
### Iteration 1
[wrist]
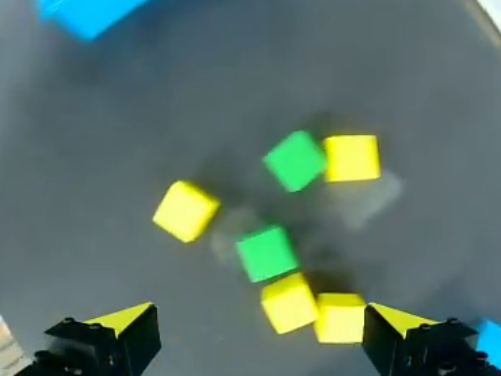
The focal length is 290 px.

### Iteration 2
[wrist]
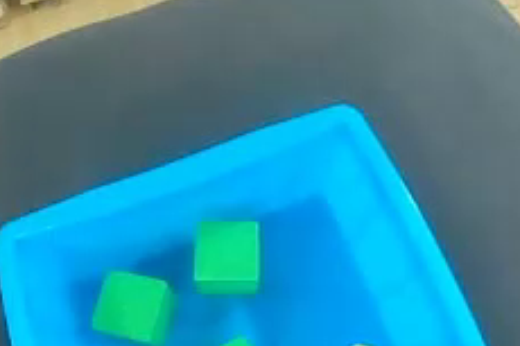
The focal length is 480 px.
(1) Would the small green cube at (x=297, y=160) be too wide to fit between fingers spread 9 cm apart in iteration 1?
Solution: No.
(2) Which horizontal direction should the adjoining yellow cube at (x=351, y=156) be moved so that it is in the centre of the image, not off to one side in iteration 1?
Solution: left
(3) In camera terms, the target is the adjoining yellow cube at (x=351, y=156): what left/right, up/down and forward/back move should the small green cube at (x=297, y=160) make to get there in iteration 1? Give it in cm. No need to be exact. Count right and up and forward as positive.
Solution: 4, 0, 0
